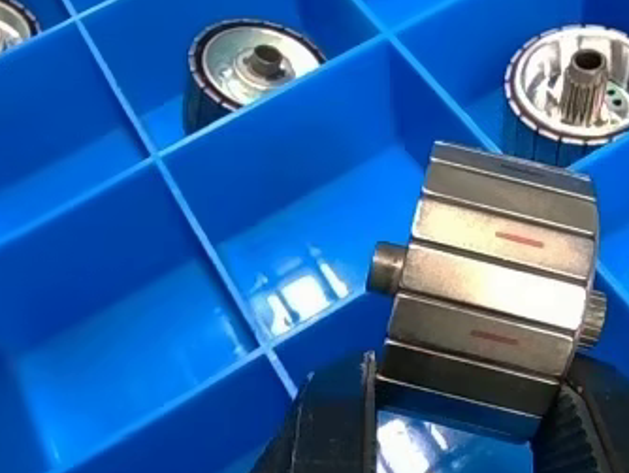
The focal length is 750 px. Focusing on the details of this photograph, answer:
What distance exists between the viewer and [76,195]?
0.194m

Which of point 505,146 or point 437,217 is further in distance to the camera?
point 505,146

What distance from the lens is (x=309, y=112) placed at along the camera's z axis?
16.4cm

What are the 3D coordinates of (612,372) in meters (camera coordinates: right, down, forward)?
(0.036, 0.016, 0.086)

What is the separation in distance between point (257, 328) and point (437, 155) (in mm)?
50

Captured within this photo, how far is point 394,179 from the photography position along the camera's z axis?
182 millimetres

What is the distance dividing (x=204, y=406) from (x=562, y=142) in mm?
91

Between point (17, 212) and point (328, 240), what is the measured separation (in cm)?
8.0

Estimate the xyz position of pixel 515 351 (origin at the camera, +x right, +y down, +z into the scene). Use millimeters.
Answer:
(24, 14, 87)

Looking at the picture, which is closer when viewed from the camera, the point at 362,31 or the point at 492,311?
the point at 492,311

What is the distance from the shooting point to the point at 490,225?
3.55 inches

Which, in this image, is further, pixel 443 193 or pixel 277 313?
pixel 277 313

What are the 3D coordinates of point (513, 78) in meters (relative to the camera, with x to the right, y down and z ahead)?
(0.044, -0.035, 0.165)

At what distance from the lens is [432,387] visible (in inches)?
3.62

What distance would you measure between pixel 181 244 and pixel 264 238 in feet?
0.066

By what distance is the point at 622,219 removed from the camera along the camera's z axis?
16.3cm

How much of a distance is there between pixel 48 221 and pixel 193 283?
0.126 feet

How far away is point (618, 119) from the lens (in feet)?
0.515

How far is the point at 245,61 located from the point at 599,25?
87mm

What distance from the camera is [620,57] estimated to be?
0.534 feet

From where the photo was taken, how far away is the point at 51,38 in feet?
0.582
